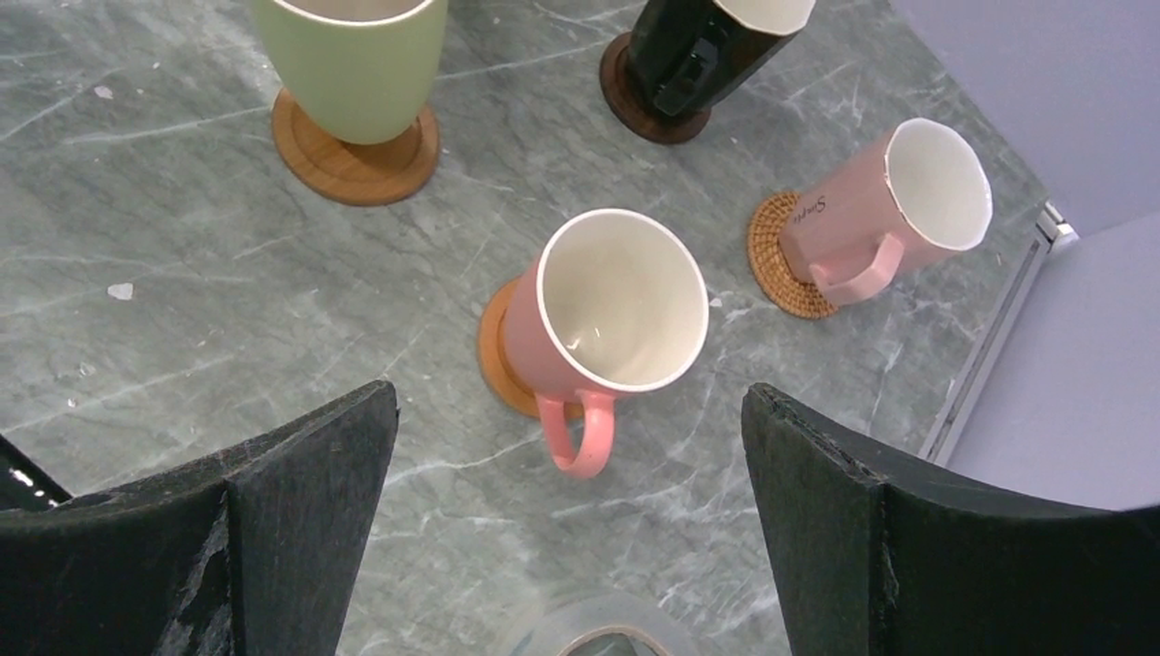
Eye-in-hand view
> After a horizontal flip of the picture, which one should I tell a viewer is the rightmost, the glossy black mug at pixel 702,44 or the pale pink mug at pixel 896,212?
The glossy black mug
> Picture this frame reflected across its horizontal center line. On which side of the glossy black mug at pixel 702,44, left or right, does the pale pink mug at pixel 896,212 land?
Right
